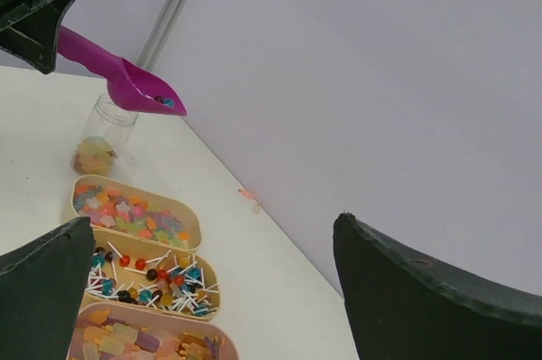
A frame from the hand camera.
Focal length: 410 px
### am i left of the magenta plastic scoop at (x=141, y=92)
no

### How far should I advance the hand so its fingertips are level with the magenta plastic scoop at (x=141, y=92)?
0.275 meters

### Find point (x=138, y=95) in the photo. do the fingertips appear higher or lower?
lower

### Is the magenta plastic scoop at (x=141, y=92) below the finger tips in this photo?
no

